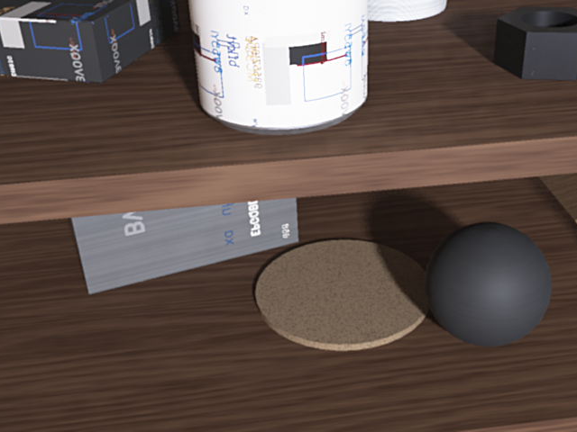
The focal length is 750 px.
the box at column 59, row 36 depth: 13 in
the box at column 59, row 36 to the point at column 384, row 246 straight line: 9 in
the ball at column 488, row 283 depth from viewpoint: 14 in
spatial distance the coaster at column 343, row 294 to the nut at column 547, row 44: 7 in
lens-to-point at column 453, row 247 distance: 14 in
